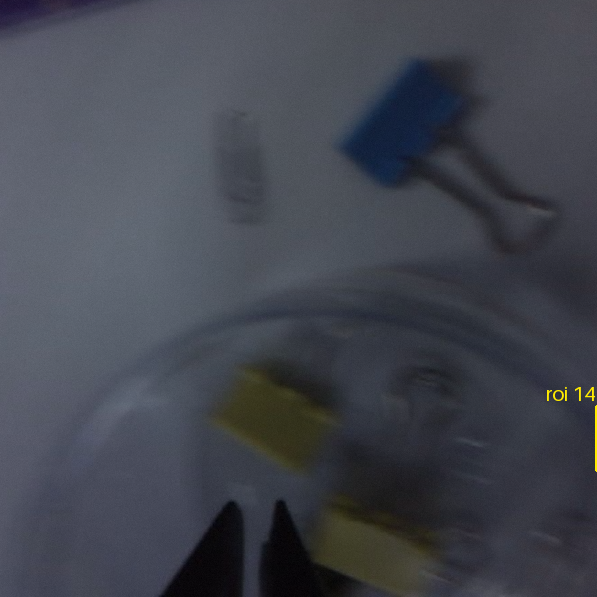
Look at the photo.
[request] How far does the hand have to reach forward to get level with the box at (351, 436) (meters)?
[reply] Ignoring sideways offset, the box at (351, 436) is ahead of the fingertips along the gripper's pointing direction by 0.045 m.
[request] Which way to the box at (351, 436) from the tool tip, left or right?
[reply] In the photo, the box at (351, 436) is found to the right of the gripper.
